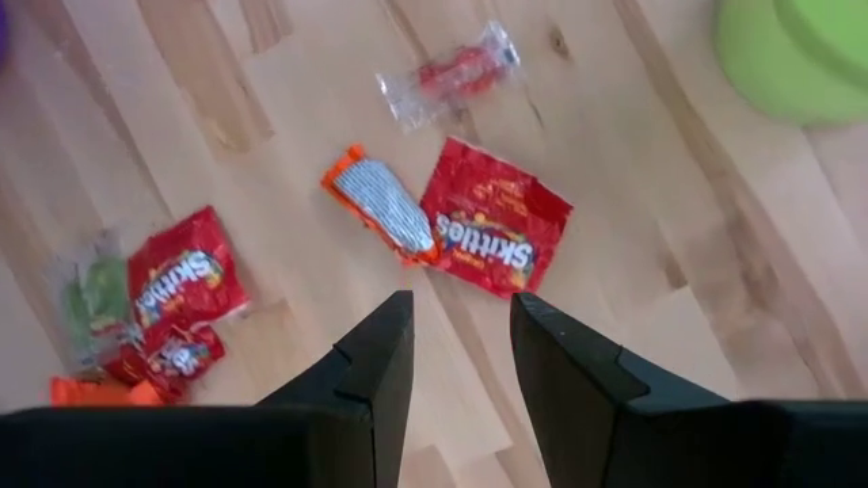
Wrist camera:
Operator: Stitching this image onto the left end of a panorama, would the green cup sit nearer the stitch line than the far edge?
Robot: Yes
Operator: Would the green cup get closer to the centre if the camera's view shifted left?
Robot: No
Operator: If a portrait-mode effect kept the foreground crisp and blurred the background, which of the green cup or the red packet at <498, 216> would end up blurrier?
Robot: The red packet
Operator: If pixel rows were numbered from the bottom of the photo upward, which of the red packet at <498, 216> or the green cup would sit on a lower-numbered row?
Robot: The red packet
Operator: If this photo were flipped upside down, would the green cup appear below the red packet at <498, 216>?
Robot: Yes
